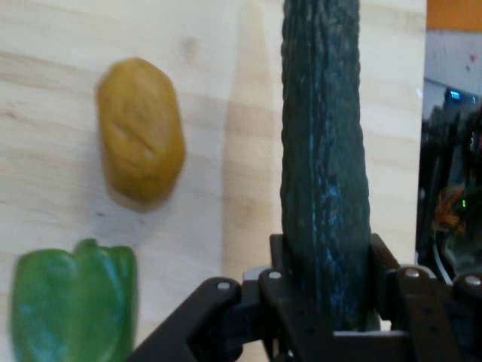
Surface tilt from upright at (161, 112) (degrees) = 70
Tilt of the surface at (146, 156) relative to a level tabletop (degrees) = 17
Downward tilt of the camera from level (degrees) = 72
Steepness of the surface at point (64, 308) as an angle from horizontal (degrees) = 3
